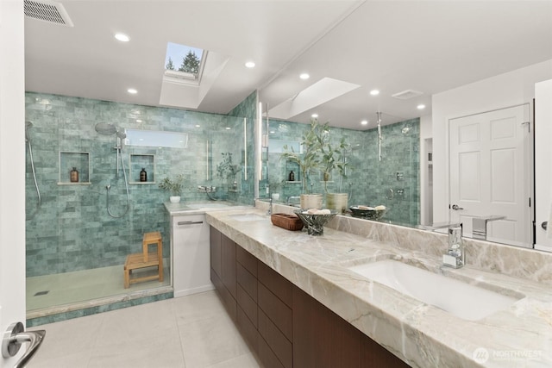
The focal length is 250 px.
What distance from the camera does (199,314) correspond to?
94.0 inches

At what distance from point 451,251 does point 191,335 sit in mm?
2006

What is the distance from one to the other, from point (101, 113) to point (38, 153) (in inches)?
35.4

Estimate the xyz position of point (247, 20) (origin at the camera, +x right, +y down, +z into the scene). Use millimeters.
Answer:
(-205, -1163, 1783)

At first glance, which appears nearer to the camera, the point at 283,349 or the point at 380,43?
the point at 283,349

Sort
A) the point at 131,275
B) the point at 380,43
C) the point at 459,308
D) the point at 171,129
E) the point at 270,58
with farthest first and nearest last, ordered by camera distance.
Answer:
the point at 171,129
the point at 131,275
the point at 270,58
the point at 380,43
the point at 459,308

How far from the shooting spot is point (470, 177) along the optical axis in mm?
1040

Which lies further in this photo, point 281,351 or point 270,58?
point 270,58

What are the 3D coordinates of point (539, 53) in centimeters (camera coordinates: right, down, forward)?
(90, -44, 86)

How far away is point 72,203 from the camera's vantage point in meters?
3.44

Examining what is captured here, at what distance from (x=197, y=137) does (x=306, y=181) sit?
2.56 metres

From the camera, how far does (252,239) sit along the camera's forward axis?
1549 mm

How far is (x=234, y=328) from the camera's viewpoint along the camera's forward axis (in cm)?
216

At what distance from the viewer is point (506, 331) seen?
1.89ft

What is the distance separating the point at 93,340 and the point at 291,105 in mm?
2562

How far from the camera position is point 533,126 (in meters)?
0.85

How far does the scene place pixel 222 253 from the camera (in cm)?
237

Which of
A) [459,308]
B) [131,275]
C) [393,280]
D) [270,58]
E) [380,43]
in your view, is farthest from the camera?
[131,275]

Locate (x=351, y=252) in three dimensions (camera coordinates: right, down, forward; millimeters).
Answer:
(370, 339, 1233)

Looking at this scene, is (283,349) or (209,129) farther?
(209,129)

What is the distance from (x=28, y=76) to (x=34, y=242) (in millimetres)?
2016

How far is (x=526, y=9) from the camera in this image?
0.92m

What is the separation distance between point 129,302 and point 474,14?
11.0ft
